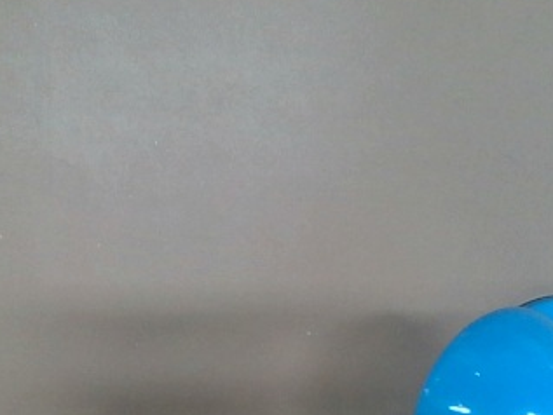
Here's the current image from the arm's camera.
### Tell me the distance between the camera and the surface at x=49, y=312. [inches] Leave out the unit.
21.3

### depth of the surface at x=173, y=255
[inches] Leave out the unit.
21.8

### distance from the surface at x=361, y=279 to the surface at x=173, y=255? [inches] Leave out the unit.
6.2

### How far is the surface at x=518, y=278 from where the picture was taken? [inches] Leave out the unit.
23.4

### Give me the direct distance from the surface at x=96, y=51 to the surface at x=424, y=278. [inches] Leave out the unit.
12.8

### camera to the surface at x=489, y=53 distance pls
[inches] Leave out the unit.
22.9

